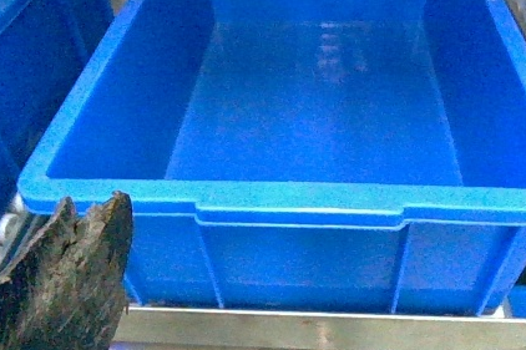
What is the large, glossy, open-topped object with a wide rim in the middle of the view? An empty plastic bin
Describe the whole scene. A large blue plastic bin with nothing in it sits on a pale surface, with part of another blue object at the left. A dark, rough, jagged-topped object pokes into the lower left corner.
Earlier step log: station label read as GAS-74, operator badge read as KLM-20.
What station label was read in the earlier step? GAS-74
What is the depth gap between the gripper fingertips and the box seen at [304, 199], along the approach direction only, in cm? Around 14.5 cm forward.
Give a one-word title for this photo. Container
